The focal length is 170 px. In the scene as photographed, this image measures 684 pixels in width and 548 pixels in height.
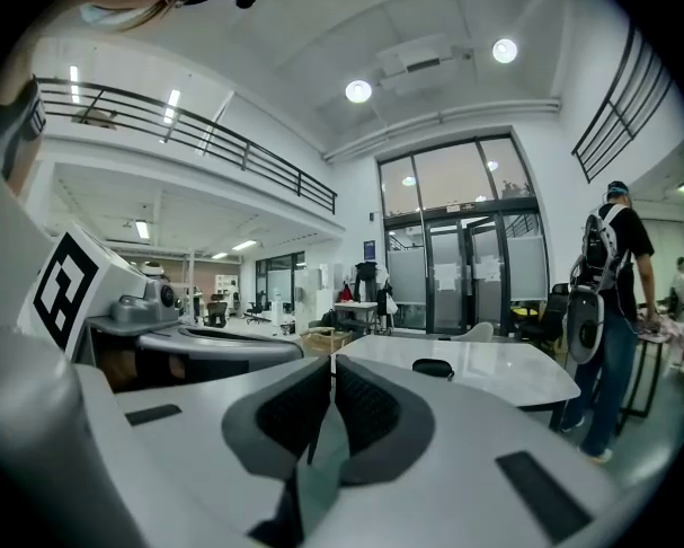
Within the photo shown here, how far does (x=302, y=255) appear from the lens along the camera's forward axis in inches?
200.99

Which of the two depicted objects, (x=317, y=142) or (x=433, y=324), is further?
(x=317, y=142)

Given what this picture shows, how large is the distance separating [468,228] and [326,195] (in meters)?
3.305

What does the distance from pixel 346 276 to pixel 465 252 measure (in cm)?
256.8

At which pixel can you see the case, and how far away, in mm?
[432,367], 596 mm

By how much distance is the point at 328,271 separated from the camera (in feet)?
13.085

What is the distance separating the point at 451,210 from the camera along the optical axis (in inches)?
121.36

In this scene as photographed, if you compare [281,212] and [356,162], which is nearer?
[281,212]

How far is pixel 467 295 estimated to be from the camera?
2955 millimetres

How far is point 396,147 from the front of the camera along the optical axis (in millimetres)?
3479

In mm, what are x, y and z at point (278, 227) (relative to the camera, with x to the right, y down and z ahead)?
(-1516, -1132, 3875)

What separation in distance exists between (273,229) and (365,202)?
236.4 cm

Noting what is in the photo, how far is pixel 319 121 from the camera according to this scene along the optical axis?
3534mm

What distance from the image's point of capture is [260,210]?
2.472m

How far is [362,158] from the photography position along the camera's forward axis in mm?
3977

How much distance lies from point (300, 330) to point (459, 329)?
12.242ft

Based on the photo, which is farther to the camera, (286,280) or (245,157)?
(286,280)

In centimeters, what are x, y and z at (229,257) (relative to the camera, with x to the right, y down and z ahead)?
(-385.4, -56.8, 516.8)
